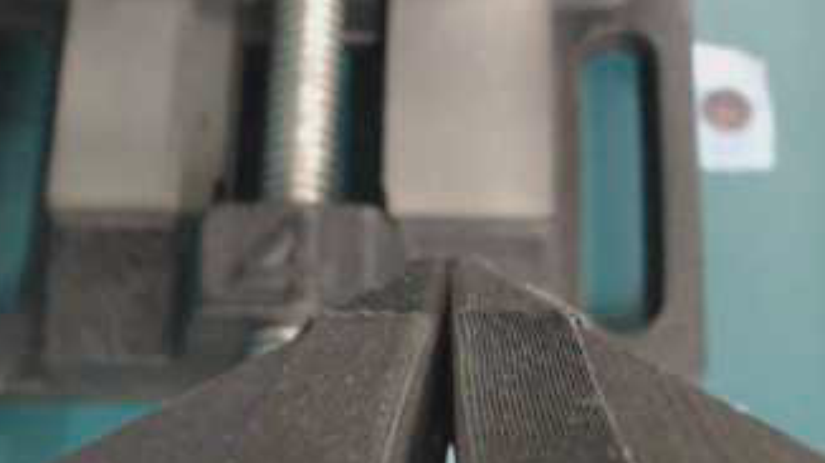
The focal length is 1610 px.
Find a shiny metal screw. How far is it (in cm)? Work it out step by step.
Pixel: (312, 56)
Edge pixels: (272, 60), (341, 63)
Span in pixels = √((341 - 272)² + (63 - 60)²) = 69 px
Physical span ≈ 1.3 cm
Depth = focal length · physical span / span in pixels = 1610 · 1.3 / 69 = 30.3 cm
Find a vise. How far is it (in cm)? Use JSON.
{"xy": [122, 132], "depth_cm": 30.5}
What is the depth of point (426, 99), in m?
0.309
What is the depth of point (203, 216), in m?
0.300
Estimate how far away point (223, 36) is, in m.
0.316
